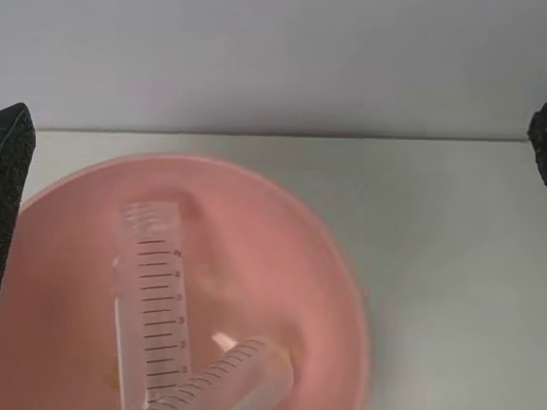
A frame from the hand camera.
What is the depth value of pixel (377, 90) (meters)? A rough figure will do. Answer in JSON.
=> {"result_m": 0.32}
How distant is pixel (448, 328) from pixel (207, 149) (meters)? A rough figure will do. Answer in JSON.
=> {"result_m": 0.15}
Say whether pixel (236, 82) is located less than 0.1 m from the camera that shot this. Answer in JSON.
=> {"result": false}
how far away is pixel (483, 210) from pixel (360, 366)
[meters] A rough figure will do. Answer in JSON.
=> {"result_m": 0.15}
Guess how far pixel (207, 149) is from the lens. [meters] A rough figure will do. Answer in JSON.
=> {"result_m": 0.35}
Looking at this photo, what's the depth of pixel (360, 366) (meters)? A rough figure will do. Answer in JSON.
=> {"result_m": 0.22}
